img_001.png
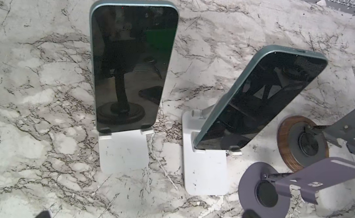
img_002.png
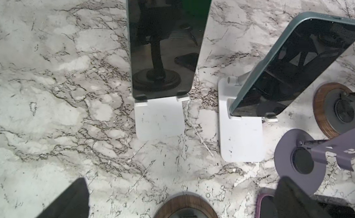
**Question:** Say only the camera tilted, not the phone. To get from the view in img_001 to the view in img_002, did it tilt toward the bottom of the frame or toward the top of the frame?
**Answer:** toward the bottom of the frame

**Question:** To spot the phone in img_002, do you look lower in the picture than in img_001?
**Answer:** no

